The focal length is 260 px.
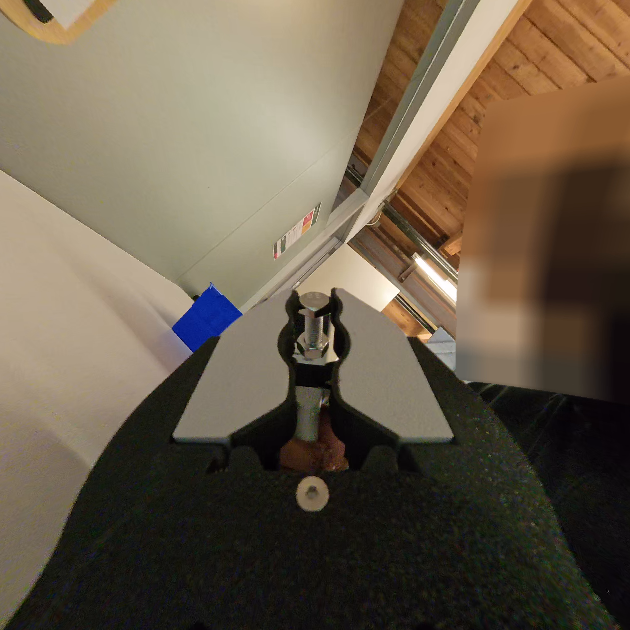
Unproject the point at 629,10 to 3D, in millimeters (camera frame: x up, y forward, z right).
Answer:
(1649, 1431, 1701)

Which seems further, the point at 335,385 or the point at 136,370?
the point at 136,370

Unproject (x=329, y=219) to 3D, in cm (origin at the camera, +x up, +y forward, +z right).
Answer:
(84.3, 233.0, 12.9)

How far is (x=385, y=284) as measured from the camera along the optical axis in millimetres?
3216

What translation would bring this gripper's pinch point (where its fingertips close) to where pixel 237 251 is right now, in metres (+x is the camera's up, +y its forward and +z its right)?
(0.293, 1.121, -0.373)

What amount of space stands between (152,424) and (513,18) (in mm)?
2745

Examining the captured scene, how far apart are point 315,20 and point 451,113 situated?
94.06 inches

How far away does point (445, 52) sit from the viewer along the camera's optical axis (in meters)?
1.27

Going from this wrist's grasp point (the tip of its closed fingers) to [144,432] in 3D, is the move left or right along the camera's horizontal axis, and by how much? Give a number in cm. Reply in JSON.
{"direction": "left", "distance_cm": 4.1}

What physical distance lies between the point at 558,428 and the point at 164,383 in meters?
0.34

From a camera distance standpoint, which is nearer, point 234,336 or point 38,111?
point 234,336

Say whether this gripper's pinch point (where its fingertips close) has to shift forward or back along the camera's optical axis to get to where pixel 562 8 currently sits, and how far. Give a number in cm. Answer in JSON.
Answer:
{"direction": "forward", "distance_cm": 143.5}

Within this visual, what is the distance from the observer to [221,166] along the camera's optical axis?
0.75m

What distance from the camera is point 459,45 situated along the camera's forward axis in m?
1.27

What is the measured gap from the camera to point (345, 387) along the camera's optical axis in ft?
0.25

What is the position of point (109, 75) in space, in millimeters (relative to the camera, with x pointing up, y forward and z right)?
(370, 408, -318)

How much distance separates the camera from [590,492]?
20.3 centimetres

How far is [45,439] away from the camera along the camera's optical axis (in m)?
0.12

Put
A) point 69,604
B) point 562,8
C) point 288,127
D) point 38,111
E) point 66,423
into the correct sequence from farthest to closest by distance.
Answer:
point 562,8, point 288,127, point 38,111, point 66,423, point 69,604

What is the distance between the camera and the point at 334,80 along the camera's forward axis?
85.6 cm

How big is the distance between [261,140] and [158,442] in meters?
0.93

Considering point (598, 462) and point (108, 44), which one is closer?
point (598, 462)

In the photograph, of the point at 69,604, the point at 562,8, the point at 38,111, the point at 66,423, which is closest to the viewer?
the point at 69,604

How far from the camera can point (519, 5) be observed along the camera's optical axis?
5.127 ft

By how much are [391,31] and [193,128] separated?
818 mm

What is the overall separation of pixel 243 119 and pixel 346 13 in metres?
0.38

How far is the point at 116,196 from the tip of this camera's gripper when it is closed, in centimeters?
65.2
